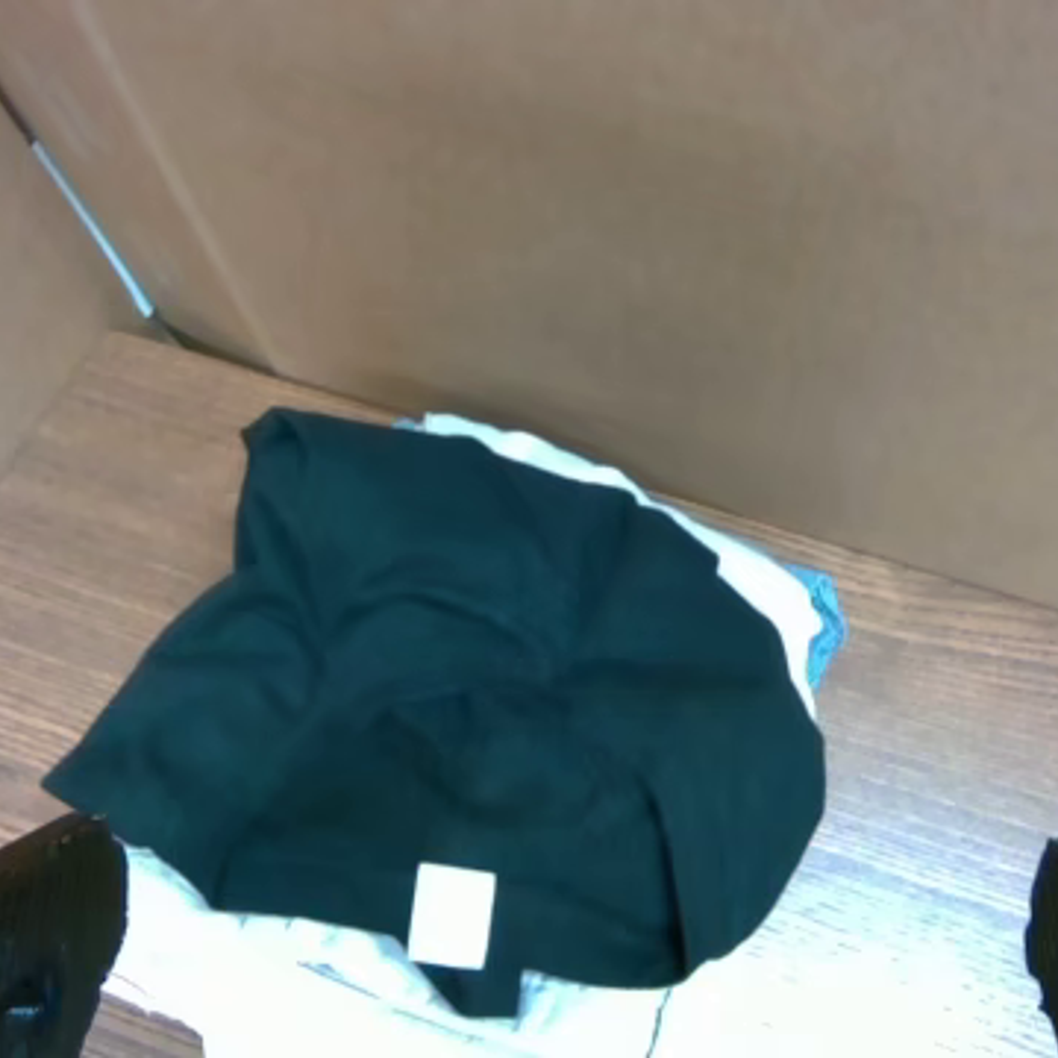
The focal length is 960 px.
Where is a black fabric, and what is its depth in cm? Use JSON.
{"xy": [471, 686], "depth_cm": 37.8}
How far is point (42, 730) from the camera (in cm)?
47.7
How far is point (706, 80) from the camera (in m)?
0.29
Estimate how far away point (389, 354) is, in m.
0.50
